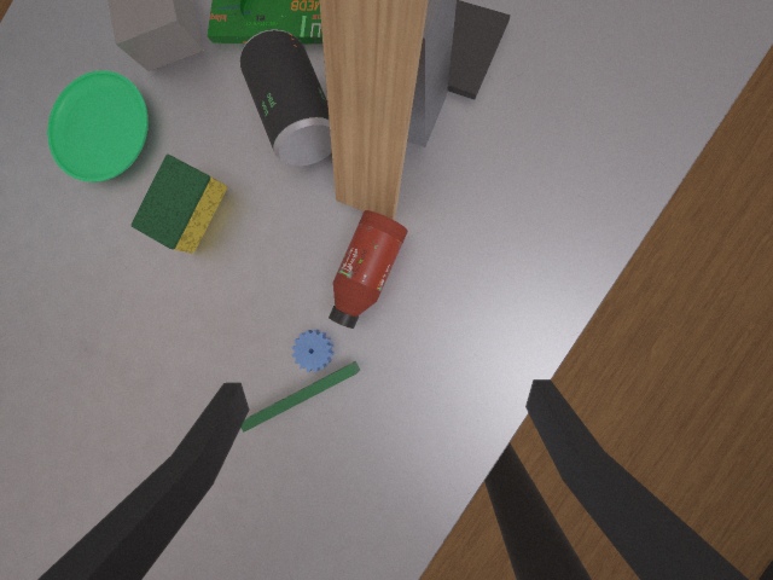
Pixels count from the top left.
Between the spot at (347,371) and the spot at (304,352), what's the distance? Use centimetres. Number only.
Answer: 5.6
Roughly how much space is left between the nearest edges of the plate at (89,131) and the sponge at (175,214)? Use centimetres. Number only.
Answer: 6.4
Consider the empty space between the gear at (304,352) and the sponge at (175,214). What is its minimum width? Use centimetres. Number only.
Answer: 17.2
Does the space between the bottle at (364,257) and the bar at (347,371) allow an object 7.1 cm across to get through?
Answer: no
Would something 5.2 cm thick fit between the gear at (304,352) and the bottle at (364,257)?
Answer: no
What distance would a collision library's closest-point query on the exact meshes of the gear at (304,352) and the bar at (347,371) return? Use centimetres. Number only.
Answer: 1.0
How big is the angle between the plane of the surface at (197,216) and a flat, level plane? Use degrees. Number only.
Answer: 89
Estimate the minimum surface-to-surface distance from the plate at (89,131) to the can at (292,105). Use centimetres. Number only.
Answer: 15.4
